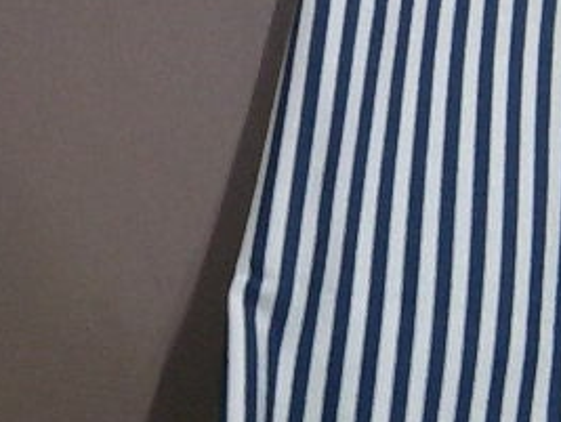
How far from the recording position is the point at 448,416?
0.210 metres

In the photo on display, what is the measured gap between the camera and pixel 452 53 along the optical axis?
22.5 centimetres

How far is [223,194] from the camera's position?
0.699 feet

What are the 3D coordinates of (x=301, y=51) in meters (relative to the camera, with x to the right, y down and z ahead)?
(0.004, -0.035, 0.219)

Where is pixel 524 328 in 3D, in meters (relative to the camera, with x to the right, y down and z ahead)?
(0.053, 0.026, 0.218)

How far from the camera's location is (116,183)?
211 mm

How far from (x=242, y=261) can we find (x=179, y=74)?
4.3cm

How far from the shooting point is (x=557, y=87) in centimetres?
23.0

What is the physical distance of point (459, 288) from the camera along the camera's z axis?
0.216m

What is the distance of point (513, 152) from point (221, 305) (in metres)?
0.074

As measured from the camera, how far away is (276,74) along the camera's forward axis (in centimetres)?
21.8

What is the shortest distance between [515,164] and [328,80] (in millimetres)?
46

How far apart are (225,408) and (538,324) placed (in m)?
0.072

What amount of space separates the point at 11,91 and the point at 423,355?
0.347 feet

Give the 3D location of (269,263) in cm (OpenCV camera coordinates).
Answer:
(-0.2, 1.1, 21.1)

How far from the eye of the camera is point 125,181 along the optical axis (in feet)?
0.693

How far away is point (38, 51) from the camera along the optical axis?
0.699ft

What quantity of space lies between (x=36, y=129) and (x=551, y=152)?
11.5 centimetres
